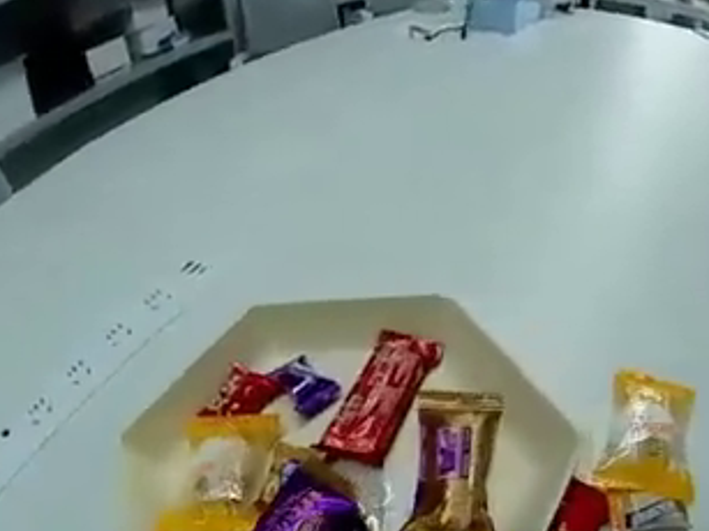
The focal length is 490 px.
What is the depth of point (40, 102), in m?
1.47
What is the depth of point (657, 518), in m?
0.18
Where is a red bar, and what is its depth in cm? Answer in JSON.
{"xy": [382, 393], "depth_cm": 23.6}
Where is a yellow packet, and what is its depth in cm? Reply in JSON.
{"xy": [647, 439], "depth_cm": 20.5}
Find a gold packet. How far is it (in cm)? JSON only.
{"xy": [453, 462], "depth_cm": 20.1}
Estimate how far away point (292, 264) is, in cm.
35.3
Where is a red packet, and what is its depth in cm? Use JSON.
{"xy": [580, 513], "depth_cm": 19.1}
